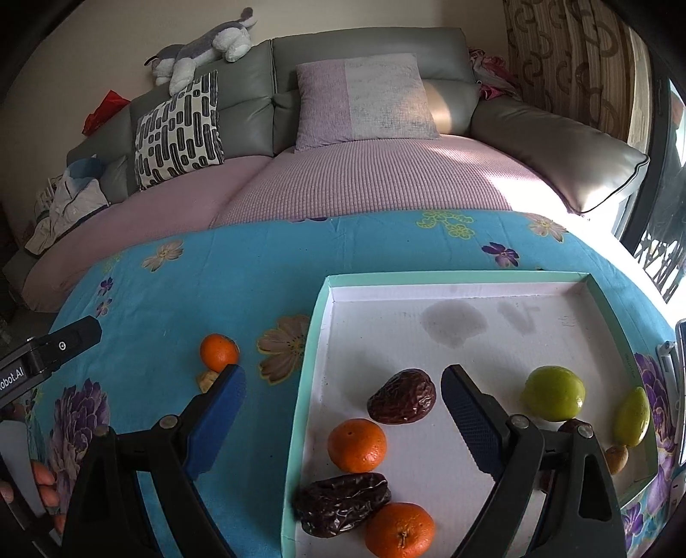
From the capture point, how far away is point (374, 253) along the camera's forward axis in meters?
0.289

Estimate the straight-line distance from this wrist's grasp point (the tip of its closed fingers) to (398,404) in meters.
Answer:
0.048

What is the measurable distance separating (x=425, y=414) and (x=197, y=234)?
41.8cm

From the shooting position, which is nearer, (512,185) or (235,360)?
(235,360)

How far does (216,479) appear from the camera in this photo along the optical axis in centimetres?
14.1

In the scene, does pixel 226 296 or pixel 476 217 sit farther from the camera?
pixel 476 217

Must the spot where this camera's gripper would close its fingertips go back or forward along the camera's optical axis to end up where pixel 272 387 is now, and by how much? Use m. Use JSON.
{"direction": "forward", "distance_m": 0.067}

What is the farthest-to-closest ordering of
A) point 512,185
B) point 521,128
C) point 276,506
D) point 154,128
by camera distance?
point 154,128, point 521,128, point 512,185, point 276,506

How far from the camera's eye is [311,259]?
0.297m

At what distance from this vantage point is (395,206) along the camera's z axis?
385mm

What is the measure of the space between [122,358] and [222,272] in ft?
0.561

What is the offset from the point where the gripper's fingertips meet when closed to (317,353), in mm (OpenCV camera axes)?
(-20, 8, 66)

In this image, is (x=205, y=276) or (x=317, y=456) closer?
(x=317, y=456)

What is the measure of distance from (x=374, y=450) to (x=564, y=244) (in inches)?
14.33

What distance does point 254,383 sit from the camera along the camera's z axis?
20.0cm

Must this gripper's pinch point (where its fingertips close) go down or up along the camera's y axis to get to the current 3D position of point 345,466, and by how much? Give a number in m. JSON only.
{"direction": "down", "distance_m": 0.062}

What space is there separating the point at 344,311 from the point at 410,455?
13.5 cm

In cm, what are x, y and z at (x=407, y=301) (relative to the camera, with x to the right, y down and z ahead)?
(6.0, 0.6, 23.3)

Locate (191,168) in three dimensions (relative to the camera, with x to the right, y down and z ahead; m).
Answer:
(-0.497, -0.416, 0.690)

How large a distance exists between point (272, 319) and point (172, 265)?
219 millimetres

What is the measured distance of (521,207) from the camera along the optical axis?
37.1 cm

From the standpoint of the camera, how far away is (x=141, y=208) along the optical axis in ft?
1.861

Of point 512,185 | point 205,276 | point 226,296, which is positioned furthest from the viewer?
point 512,185

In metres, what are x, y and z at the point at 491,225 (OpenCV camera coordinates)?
(0.203, -0.095, 0.307)

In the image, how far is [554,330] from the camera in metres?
0.186

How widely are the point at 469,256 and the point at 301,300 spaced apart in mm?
190

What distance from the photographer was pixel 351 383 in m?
0.188
